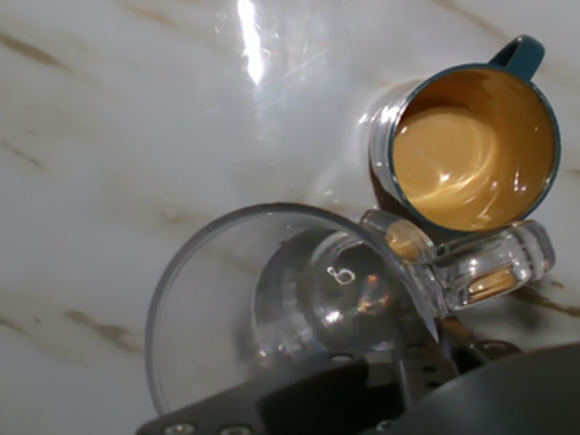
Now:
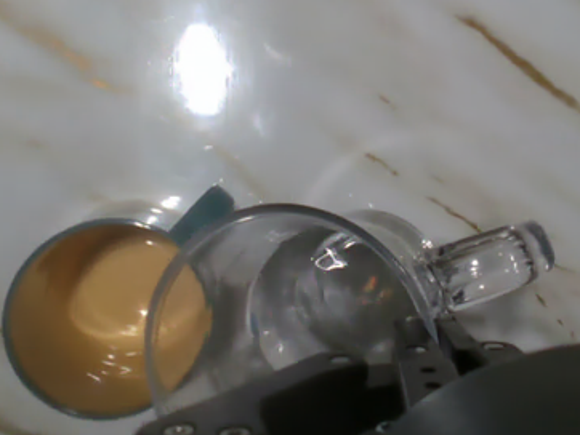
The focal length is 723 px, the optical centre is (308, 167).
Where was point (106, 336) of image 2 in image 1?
[415, 200]
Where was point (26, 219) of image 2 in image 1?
[327, 111]
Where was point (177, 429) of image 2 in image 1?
on the gripper
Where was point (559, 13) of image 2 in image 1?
out of view
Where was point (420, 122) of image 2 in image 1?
out of view
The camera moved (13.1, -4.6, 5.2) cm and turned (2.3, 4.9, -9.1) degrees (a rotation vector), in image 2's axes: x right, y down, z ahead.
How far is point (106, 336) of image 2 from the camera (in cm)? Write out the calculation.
In image 1: (415, 200)
Lens distortion: small
Corrected for the turn = (415, 200) rotated by (-2.3, -4.9, 9.1) degrees = (344, 240)
Parallax in x = 344 - 106 = 238 px
Pixels from centre = 344 - 308 = 36 px
Depth = (focal length * move right - pixels from centre * move ahead) / parallax = (723 * 13.1 - 36 * 5.2) / 238 = (9471.3 - 187.2) / 238 = 9284.1 / 238 = 39.0 cm
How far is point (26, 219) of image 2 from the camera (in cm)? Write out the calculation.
In image 1: (327, 111)
Lens distortion: small
Corrected for the turn = (327, 111) rotated by (-2.3, -4.9, 9.1) degrees = (272, 139)
Parallax in x = 272 - 26 = 246 px
Pixels from centre = 272 - 308 = -36 px
Depth = (focal length * move right - pixels from centre * move ahead) / parallax = (723 * 13.1 - (-36) * 5.2) / 246 = (9471.3 - (-187.2)) / 246 = 9658.5 / 246 = 39.3 cm
